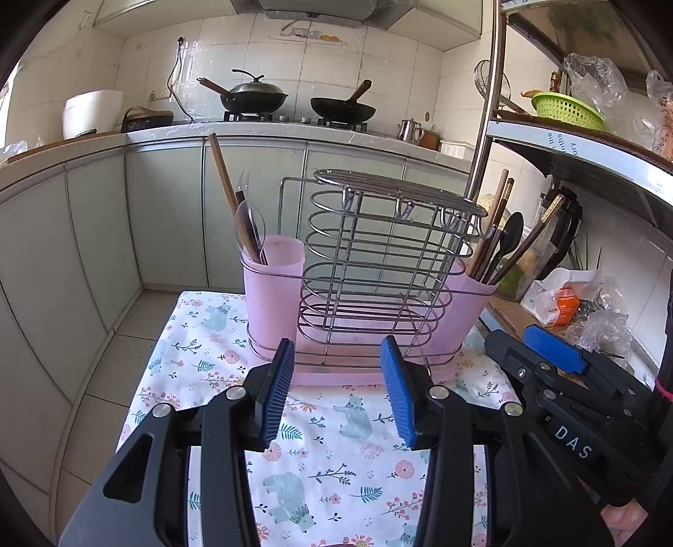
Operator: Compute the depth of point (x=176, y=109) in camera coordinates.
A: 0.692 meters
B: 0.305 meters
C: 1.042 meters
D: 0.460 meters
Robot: C
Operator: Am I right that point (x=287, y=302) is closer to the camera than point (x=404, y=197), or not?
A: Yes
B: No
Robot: B
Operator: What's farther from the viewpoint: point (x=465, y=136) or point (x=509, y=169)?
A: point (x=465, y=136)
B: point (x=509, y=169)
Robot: A
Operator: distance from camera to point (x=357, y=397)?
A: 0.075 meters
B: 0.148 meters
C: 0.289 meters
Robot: C
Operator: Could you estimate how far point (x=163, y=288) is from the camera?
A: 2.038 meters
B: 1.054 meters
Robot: B
